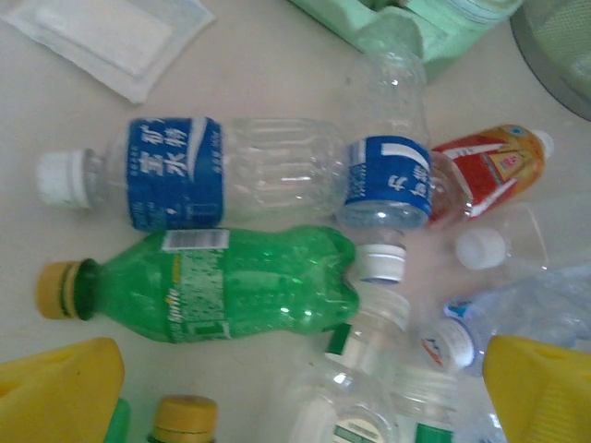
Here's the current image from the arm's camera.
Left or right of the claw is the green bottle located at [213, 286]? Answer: I'm going with left.
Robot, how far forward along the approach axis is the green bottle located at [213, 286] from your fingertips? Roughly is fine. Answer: Estimated 7 cm.
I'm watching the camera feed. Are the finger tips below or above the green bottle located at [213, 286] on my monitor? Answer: The finger tips appear below the green bottle located at [213, 286] in the picture.
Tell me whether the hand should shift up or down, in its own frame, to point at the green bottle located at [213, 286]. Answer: Move the gripper down.
